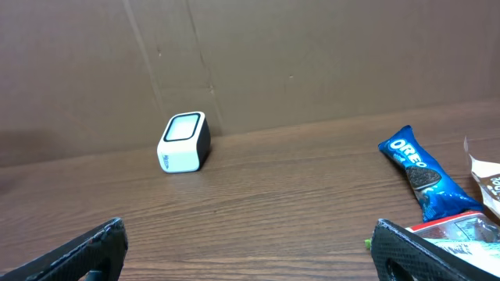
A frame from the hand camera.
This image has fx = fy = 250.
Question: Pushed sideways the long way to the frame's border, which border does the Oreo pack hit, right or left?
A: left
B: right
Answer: A: left

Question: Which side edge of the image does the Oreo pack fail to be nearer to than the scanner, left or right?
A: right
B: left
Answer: B: left

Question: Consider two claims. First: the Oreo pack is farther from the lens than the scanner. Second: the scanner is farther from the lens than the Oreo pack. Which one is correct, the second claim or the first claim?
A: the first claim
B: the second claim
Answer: B: the second claim

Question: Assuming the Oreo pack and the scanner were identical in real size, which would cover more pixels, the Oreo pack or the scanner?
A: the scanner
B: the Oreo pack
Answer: B: the Oreo pack

